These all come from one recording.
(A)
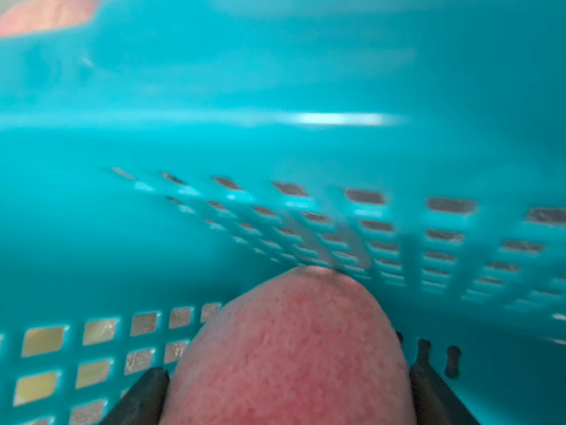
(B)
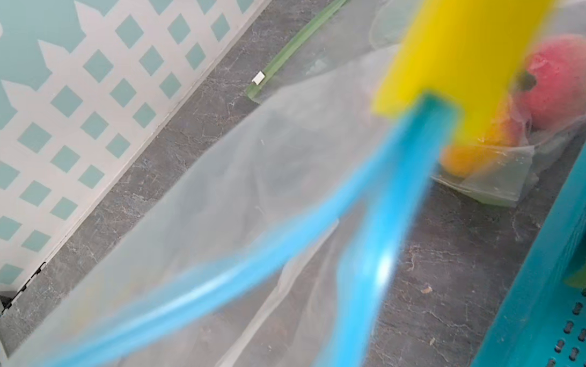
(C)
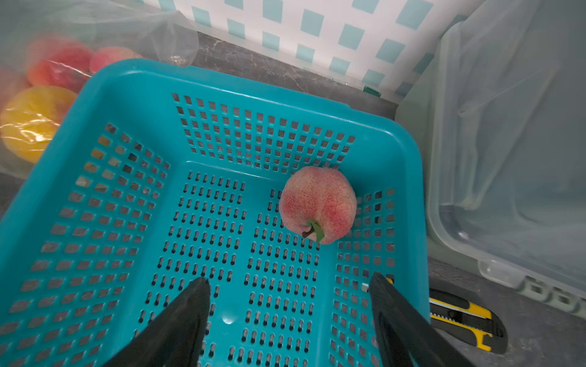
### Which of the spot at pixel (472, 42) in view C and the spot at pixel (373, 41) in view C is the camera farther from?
spot at pixel (373, 41) in view C

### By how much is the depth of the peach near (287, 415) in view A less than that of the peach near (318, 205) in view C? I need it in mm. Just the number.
112

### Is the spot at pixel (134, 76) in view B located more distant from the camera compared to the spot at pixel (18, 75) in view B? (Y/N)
Y

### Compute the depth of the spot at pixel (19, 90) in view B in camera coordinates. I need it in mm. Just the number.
408

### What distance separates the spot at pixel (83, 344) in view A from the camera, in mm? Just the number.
97

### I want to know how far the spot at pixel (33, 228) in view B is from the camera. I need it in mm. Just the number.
489

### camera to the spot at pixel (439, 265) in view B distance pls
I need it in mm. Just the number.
328

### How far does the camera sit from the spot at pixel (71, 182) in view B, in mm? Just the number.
504

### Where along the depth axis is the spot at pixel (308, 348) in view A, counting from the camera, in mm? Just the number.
78

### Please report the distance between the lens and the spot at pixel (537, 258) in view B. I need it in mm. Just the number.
218

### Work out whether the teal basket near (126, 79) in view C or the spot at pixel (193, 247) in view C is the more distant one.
spot at pixel (193, 247) in view C

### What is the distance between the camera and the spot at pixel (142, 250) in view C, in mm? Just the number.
208

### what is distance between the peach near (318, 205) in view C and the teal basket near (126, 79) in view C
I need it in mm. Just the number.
185

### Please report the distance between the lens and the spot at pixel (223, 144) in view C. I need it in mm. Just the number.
220

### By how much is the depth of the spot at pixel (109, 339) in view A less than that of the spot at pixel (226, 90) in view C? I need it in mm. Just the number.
64

